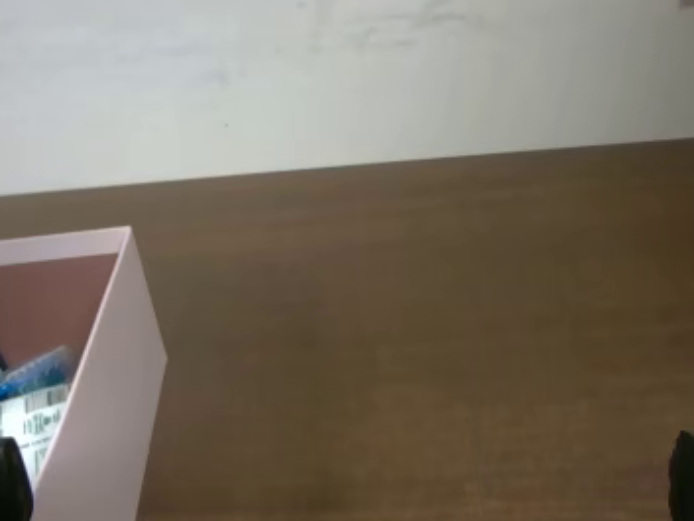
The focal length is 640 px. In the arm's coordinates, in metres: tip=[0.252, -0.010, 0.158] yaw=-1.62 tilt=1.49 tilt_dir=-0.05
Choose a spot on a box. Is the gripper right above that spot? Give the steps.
Box: at (59, 291)
Going straight down, the gripper lands: below the image
Error right in the image: about -0.161 m
Error up in the image: about 0.227 m
Image right, in the arm's axes = (cos(yaw), sin(yaw)) = (cos(-1.62), sin(-1.62)) = (-0.049, -0.999)
Image up, in the arm's axes = (-sin(yaw), cos(yaw)) = (0.999, -0.049)
Move = error right * image right + error up * image up = -0.161 * (-0.049, -0.999) + 0.227 * (0.999, -0.049) = (0.235, 0.150) m
New position = tip + move = (0.252, -0.010) + (0.235, 0.150) = (0.487, 0.140) m
Distance to move = sqrt(0.235^2 + 0.150^2) = 0.279 m
Lined up (within 0.02 m)? 0.279 >= 0.02, so no
